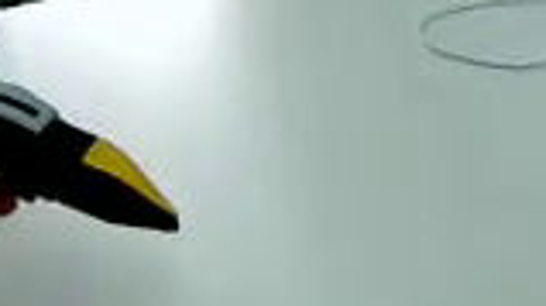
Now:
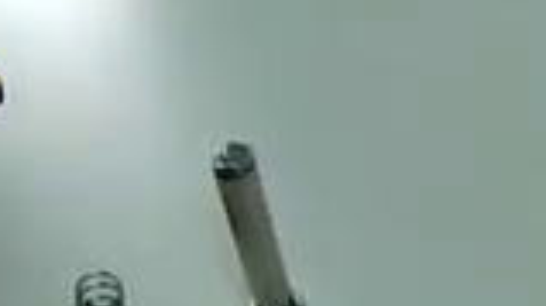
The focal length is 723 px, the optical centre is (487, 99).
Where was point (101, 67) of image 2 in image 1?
[242, 176]
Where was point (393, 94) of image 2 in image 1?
[514, 253]
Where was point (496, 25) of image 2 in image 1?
out of view
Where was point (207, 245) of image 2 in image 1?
out of view
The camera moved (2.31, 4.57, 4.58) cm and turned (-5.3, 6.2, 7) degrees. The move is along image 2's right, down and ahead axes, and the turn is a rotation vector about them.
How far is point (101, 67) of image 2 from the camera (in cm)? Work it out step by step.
In image 1: (242, 176)
Lens distortion: too large to triangulate
Estimated depth ≈ 34.5 cm
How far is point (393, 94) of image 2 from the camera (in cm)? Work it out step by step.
In image 1: (514, 253)
Lens distortion: small
Corrected for the turn = (514, 253) rotated by (5.3, -6.2, -7) degrees = (450, 185)
Shift in y = 185 − 94 = 91 px
Pixels from centre = 185 − 99 = 86 px
Depth = (focal length × move down − pixels from centre × move ahead) ÷ shift = (723 × 4.57 − 86 × 4.58) ÷ 91 = (3304.11 − 393.88) ÷ 91 = 2910.23 ÷ 91 = 32.0 cm
